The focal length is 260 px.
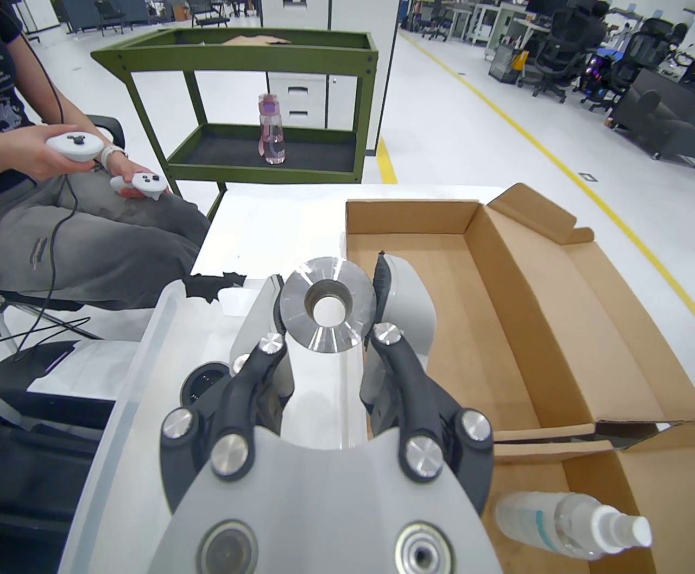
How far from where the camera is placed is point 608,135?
7.780ft

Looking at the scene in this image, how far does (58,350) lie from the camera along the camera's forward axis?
1.805 ft

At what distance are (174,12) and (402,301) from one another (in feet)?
22.096

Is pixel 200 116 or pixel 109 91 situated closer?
pixel 200 116

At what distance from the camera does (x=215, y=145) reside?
1006mm

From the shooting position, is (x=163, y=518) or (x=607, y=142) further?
(x=607, y=142)

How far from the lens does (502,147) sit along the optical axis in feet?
6.540

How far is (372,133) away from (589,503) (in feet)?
6.489

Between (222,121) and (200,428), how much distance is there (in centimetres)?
255.7

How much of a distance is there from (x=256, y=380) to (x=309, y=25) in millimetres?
1773

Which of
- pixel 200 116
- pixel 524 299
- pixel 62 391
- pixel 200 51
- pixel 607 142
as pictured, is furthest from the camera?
pixel 607 142

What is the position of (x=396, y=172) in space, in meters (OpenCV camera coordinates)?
(0.363, -0.674, 1.677)

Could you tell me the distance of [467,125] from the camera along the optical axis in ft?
7.263

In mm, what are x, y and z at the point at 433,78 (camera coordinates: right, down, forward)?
(1137, -2415, 3035)

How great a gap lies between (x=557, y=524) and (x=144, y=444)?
0.361 meters

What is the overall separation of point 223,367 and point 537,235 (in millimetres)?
500

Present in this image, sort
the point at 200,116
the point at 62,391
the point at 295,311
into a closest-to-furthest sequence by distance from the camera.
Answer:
the point at 295,311 → the point at 62,391 → the point at 200,116

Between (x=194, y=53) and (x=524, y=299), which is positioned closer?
(x=524, y=299)

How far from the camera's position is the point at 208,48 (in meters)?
0.580

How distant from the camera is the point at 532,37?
275.9 centimetres

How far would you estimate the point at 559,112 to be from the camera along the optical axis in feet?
8.669

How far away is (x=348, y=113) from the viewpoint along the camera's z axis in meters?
1.633

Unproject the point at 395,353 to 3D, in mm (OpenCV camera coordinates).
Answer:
(18, 25, 83)
